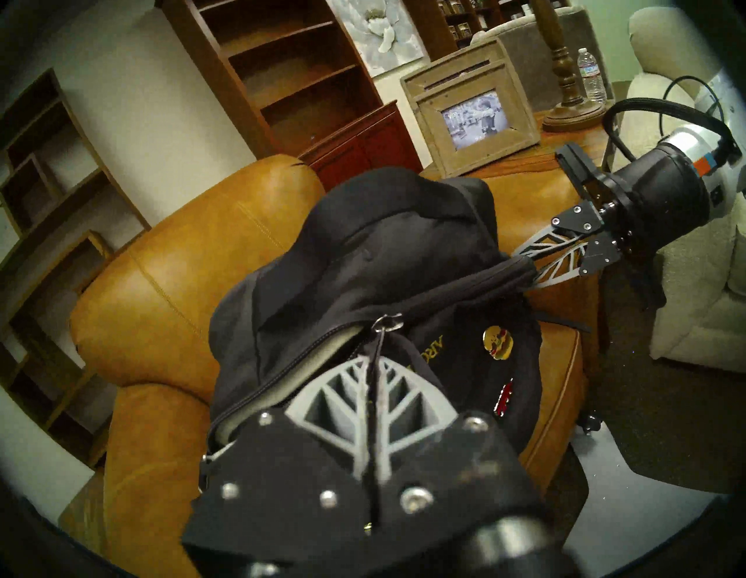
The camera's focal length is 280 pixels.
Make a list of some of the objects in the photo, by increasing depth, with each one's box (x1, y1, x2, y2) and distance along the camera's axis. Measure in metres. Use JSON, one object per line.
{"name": "wooden side table", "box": [420, 112, 609, 375], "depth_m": 0.474}
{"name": "tan leather armchair", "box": [71, 155, 597, 577], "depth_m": 0.588}
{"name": "wooden lamp", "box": [529, 0, 606, 132], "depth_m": 0.672}
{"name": "plastic water bottle", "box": [578, 48, 607, 105], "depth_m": 0.687}
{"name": "wooden picture frame", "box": [401, 37, 540, 178], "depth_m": 0.736}
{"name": "beige sofa", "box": [471, 6, 614, 111], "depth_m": 1.290}
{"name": "brown wooden bookcase", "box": [156, 0, 383, 159], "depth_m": 1.697}
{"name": "flower painting", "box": [327, 0, 423, 77], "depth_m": 2.167}
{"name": "brown wooden bookcase", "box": [402, 0, 528, 60], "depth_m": 2.253}

